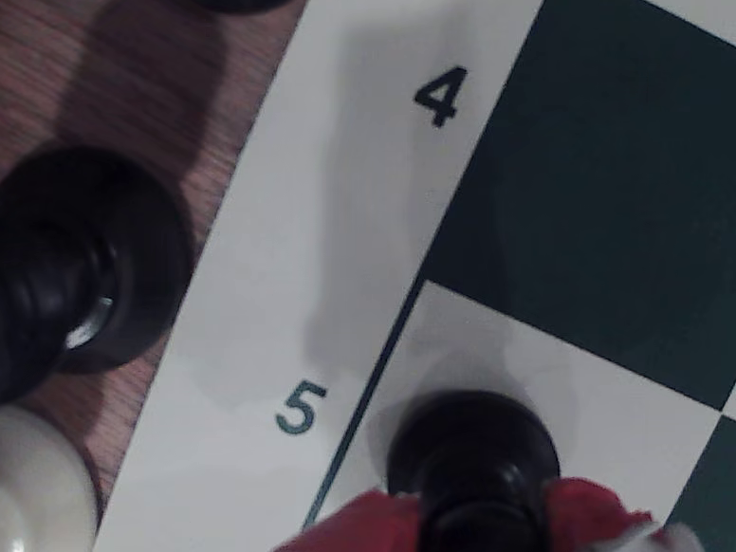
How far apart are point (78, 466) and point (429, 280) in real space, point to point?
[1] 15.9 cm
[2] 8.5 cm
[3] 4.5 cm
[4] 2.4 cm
[3] 4.5 cm
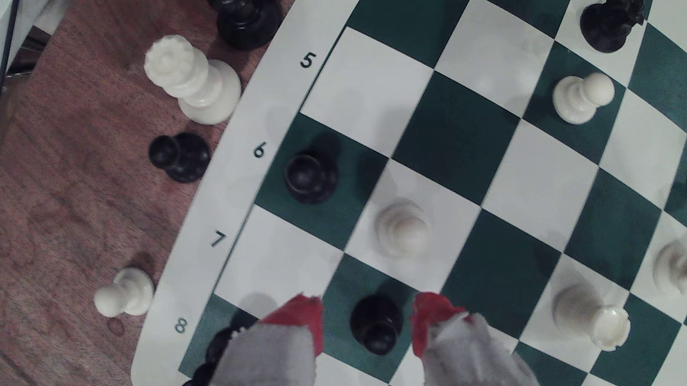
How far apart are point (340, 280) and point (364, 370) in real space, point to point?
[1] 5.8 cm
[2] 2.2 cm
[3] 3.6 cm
[3] 3.6 cm
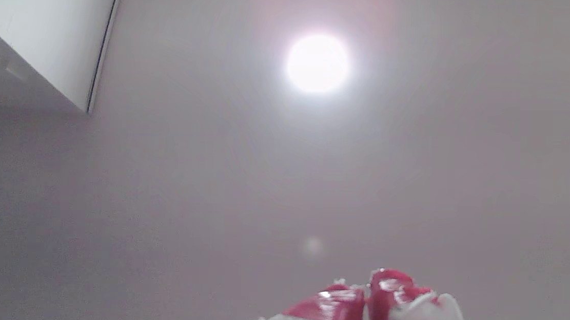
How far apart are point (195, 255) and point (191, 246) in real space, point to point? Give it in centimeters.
1.4 cm
